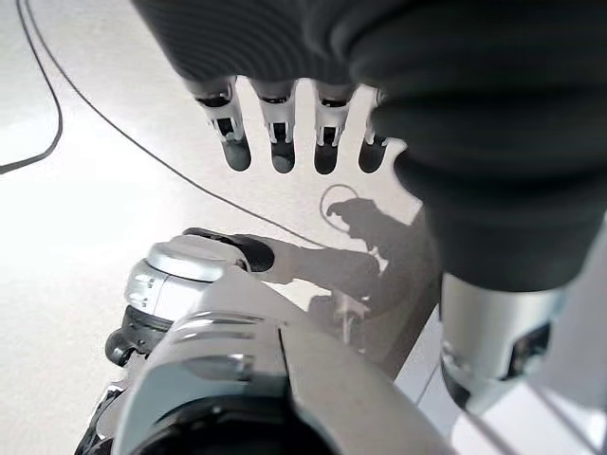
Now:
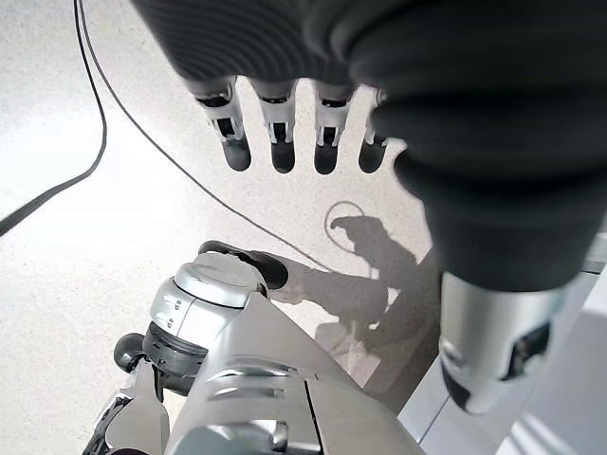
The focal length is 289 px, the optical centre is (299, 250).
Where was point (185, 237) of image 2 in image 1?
[164, 226]
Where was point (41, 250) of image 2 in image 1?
[15, 253]
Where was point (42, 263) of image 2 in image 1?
[18, 266]
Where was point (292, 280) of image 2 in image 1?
[279, 259]
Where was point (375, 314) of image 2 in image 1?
[367, 286]
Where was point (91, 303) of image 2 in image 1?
[75, 303]
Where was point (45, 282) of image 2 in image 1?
[24, 286]
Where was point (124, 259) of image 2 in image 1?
[104, 254]
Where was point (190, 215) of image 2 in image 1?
[166, 203]
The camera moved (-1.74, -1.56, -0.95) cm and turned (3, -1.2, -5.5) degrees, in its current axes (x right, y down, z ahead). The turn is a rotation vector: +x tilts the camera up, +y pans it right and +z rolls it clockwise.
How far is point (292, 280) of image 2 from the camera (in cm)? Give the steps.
Same point in image 1: (279, 259)
Lens distortion: small
Without the rotation = (279, 259) rotated by (-3, 1.2, 5.5) degrees = (284, 272)
Shift in x = 284 - 292 = -8 px, too small to triangulate
Depth ≈ 70.7 cm
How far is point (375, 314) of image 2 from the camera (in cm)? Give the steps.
Same point in image 1: (367, 286)
Lens distortion: small
Without the rotation = (367, 286) rotated by (-3, 1.2, 5.5) degrees = (369, 308)
Shift in x = 369 - 375 = -6 px, too small to triangulate
Depth ≈ 75.0 cm
